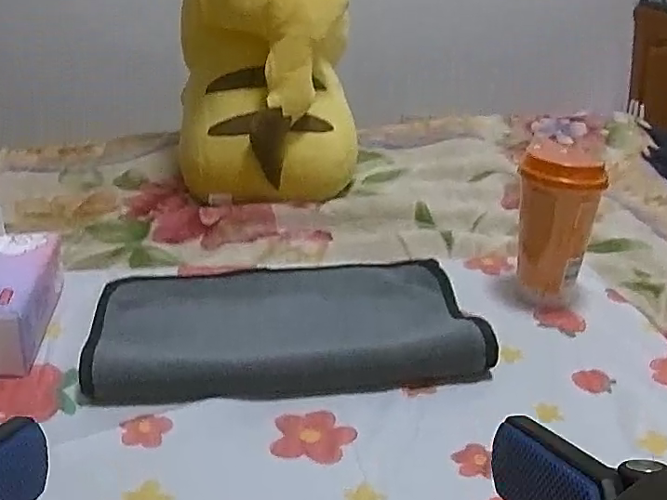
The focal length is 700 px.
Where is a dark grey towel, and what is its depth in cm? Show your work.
Location: (283, 334)
Edge pixels: (85, 344), (487, 322)
Apparent size = √((487 − 85)² + (344 − 322)²) = 403 px
Actual size ≈ 29.2 cm
Distance = focal length × actual size ÷ apparent size = 700 × 29.2 ÷ 403 = 50.7 cm
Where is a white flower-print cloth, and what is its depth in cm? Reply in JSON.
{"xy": [325, 485], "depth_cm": 38.3}
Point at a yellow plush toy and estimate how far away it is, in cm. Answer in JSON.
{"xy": [269, 67], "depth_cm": 78.0}
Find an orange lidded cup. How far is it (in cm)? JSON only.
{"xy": [559, 225], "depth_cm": 54.4}
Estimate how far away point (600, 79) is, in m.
1.88
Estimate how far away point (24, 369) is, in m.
0.48
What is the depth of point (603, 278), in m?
0.66
